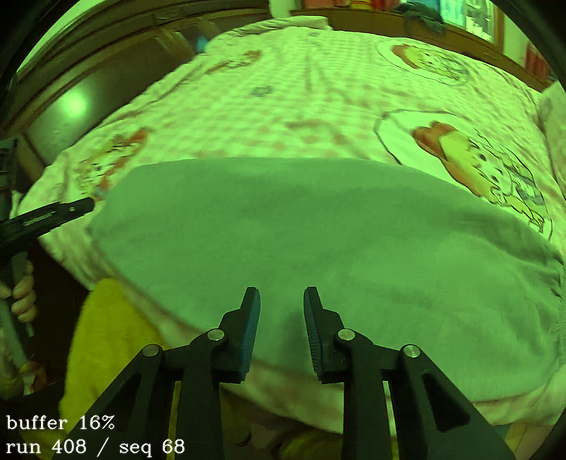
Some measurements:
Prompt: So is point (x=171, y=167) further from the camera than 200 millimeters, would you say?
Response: Yes

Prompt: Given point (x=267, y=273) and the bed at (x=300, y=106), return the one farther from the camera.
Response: The bed at (x=300, y=106)

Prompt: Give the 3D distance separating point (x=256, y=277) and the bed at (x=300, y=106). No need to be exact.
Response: Around 316 millimeters

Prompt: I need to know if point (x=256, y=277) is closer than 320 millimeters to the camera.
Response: Yes

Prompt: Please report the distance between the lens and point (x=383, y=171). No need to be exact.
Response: Around 167 millimeters

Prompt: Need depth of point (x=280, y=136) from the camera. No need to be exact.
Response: Around 276 millimeters

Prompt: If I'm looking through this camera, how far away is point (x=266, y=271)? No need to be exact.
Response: Around 162 millimeters

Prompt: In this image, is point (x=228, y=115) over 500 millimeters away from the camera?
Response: No

